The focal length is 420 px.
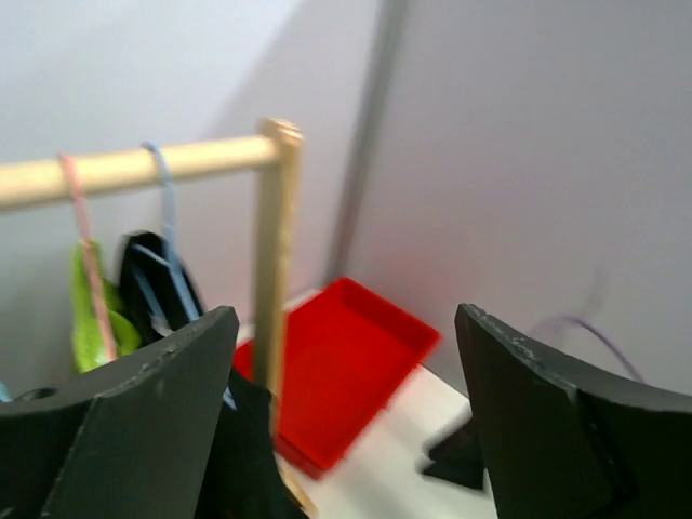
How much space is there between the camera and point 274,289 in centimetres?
46.9

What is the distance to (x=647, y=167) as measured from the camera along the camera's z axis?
655 millimetres

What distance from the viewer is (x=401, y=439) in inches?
31.98

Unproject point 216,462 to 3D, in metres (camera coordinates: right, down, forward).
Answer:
(-0.099, 0.150, 0.315)

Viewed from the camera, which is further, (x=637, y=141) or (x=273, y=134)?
(x=637, y=141)

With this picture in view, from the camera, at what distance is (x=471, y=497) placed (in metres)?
0.743

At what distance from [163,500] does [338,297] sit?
0.991 metres

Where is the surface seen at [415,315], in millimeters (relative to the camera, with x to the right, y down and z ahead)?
(163, 132, 1048)

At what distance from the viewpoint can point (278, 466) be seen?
35.9 cm

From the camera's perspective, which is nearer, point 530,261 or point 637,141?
point 637,141

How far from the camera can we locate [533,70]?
0.712m

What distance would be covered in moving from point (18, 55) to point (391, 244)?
756 mm

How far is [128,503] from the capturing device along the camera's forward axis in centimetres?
8.0

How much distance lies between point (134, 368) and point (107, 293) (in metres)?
0.445

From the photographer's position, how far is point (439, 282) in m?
0.972

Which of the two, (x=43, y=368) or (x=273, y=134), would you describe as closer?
(x=273, y=134)

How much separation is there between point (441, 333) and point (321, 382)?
0.317m
